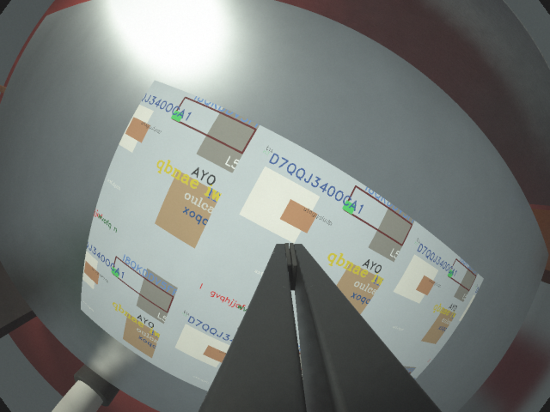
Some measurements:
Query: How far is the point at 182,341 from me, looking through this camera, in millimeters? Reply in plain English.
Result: About 176 millimetres.
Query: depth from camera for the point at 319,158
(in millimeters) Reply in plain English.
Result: It's roughly 168 millimetres from the lens.
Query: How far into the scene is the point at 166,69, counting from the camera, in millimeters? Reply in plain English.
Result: Roughly 157 millimetres.
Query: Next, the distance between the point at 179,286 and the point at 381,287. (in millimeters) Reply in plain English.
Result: Looks like 197 millimetres.
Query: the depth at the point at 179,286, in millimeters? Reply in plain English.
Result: Looks like 171 millimetres.
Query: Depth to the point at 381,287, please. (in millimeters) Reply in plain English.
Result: It's roughly 178 millimetres from the lens.
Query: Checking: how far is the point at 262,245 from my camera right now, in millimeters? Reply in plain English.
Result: About 171 millimetres.
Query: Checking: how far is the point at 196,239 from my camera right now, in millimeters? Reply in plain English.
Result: 169 millimetres or so.
